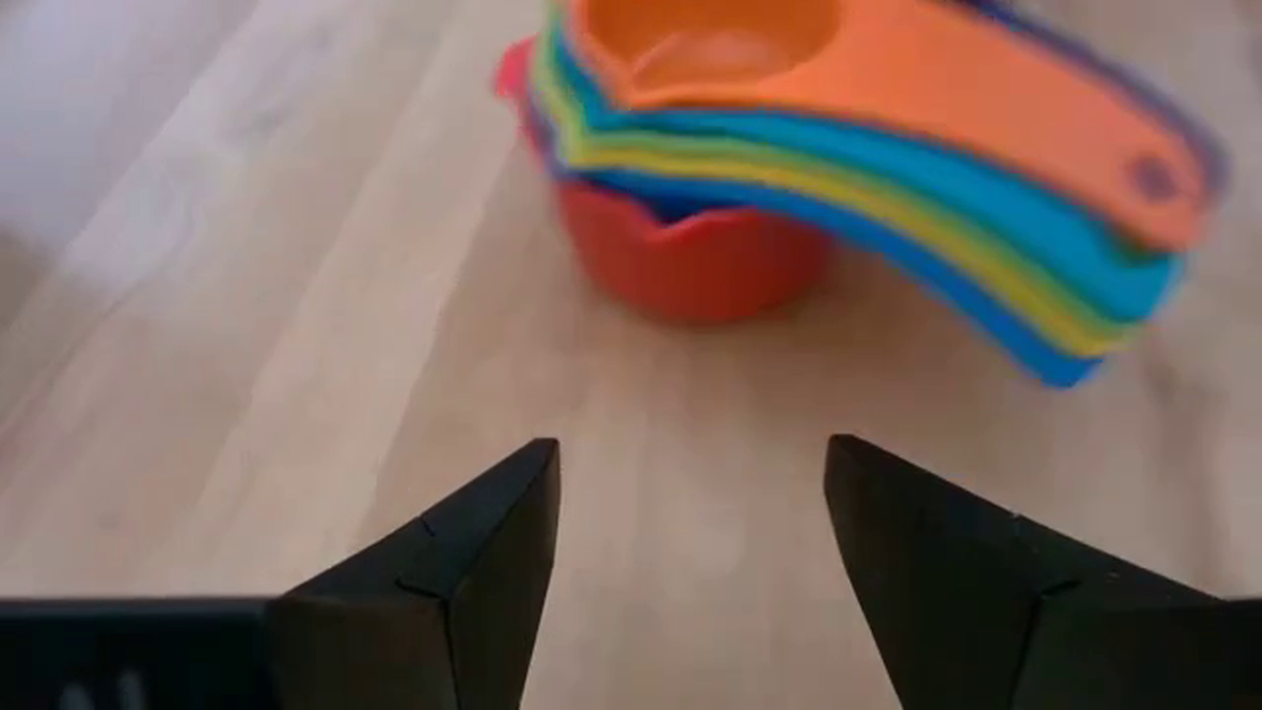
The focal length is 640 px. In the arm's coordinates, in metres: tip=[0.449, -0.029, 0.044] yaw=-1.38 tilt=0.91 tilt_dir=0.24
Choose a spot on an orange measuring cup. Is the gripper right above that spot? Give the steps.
Orange measuring cup: pixel (910, 66)
Where the gripper would land: (691, 547)
Gap right in the image ≈ 0.043 m
Gap up in the image ≈ 0.067 m
Image right, in the arm's axes = (cos(yaw), sin(yaw)) = (cos(-1.38), sin(-1.38)) = (0.190, -0.982)
Image up, in the arm's axes = (-sin(yaw), cos(yaw)) = (0.982, 0.190)
Move = gap right * image right + gap up * image up = 0.043 * (0.190, -0.982) + 0.067 * (0.982, 0.190) = (0.074, -0.029) m
Target = tip + move = (0.449, -0.029) + (0.074, -0.029) = (0.523, -0.058) m
Distance to move = sqrt(0.074^2 + (-0.029)^2) = 0.079 m
Lined up (within 0.02 m)? 0.079 >= 0.02, so no
